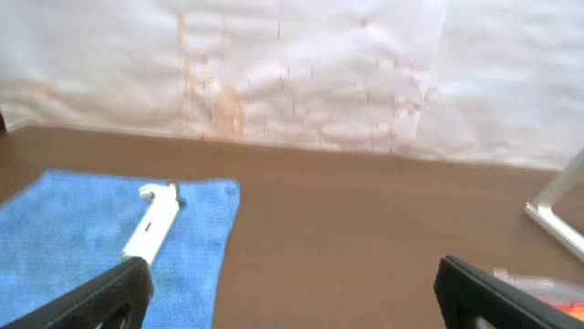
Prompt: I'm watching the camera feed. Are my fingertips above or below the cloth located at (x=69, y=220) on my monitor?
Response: below

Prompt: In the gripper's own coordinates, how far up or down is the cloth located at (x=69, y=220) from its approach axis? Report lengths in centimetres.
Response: 14.9 down

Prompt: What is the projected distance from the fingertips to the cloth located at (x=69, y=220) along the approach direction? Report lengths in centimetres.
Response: 20.6

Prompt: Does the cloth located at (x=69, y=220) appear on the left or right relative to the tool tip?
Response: left

